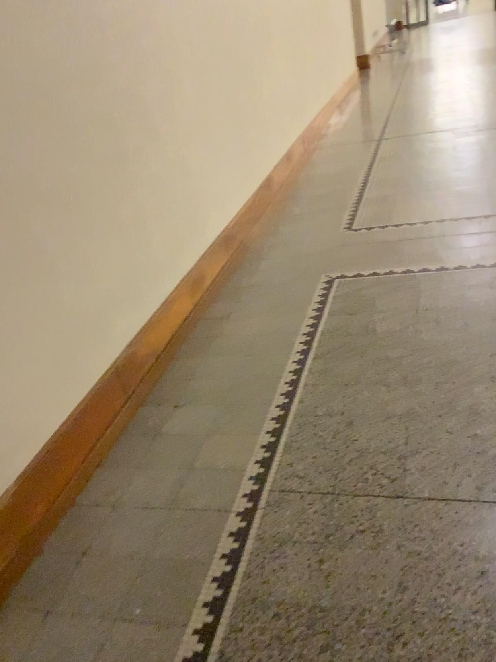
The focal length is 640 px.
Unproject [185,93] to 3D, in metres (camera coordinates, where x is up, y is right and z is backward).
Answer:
(1.21, -0.32, -3.28)

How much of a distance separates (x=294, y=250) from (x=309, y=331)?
3.56 feet

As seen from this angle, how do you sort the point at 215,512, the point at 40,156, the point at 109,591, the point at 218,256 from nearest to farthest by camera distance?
1. the point at 109,591
2. the point at 215,512
3. the point at 40,156
4. the point at 218,256

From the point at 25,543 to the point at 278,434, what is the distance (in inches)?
35.0

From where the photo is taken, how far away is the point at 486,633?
4.65 feet

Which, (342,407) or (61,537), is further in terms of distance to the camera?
(342,407)

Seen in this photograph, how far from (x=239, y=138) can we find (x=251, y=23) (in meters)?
0.97

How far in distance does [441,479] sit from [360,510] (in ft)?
0.86

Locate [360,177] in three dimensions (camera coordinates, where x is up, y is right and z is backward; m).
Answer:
(1.16, 0.85, -4.88)

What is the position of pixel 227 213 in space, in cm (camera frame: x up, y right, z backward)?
(71, -12, -387)

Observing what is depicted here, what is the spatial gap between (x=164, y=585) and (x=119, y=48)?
6.77 feet

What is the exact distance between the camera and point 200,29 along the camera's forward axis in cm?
352

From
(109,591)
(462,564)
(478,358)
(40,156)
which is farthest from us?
(478,358)

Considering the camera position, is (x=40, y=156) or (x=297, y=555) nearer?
(x=297, y=555)

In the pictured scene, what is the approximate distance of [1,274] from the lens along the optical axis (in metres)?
1.87

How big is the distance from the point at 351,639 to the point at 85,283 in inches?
58.3

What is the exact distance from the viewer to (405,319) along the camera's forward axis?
2816 mm

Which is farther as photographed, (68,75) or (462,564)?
(68,75)

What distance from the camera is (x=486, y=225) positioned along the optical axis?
363cm

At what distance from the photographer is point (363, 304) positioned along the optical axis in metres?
3.02

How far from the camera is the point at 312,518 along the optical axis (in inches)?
72.2

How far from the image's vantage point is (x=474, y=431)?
2051 mm

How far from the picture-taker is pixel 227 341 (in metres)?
2.93
